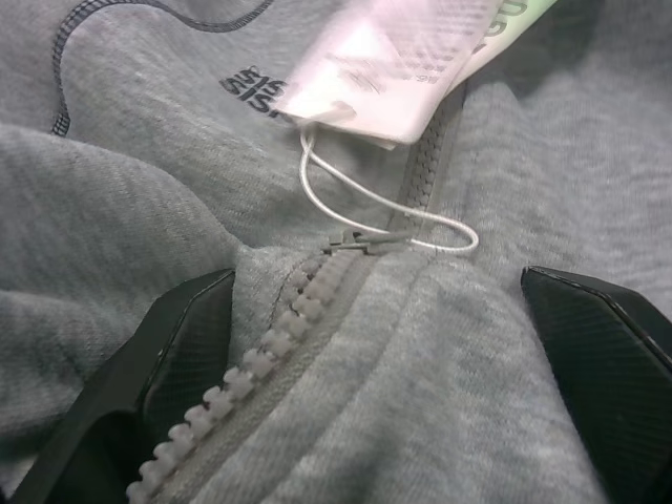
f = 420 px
Input: Tell me the distance between the camera and pixel column 434, row 244. Answer in meters. No need to be exact.
Output: ~0.10 meters
Input: Depth estimate for pixel column 117, row 202, please. Answer in meters. No need to be exact.
Output: ~0.08 meters
Input: Determine the distance from pixel column 117, row 202 to pixel column 646, row 229. Answer in meters. No need to be exact.
Output: ~0.13 meters
Input: How much deeper does pixel column 646, row 229 sit in the image than pixel column 307, row 319, in meters? No need to be exact.
Output: ~0.04 meters
Input: What is the distance between the camera and pixel column 40, row 391, in meters? No need to be exact.
Output: ~0.07 meters
Input: Is pixel column 193, row 86 more distant from the camera than 0.05 meters? Return a boolean.
Output: True
